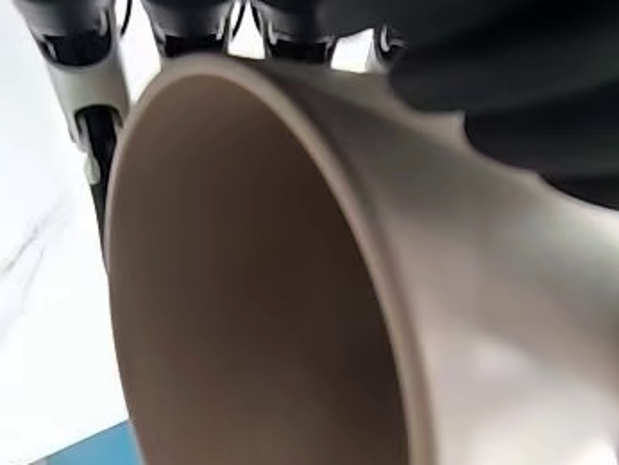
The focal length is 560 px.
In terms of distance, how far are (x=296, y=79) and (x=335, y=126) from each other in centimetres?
1.2

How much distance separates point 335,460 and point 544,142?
0.088m

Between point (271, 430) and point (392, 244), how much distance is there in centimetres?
7.7

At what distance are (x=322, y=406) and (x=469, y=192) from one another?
7.3cm

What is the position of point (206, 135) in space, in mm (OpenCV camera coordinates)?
(-21, -19, 110)

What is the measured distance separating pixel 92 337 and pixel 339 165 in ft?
2.788

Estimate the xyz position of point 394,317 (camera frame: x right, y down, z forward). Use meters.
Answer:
(0.010, 0.010, 0.065)

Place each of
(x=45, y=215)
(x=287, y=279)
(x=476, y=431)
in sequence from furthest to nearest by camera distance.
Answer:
(x=45, y=215) > (x=287, y=279) > (x=476, y=431)

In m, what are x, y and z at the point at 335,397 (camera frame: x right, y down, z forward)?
(0.006, 0.041, 0.135)

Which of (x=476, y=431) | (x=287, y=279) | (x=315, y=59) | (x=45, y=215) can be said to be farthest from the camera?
(x=45, y=215)

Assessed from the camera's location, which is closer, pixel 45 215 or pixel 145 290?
pixel 145 290

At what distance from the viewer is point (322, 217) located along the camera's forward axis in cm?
14.1

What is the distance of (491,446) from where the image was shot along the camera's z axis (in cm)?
6.8

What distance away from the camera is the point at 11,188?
2.406 ft

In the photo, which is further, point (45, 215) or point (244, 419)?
point (45, 215)

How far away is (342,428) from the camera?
0.421ft

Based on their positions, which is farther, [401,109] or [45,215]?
[45,215]

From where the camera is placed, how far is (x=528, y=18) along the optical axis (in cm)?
5.6

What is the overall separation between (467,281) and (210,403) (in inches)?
3.11

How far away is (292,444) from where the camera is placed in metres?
0.125

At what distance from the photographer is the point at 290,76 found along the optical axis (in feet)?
0.271

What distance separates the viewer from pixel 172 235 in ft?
0.404

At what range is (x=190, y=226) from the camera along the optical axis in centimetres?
12.5
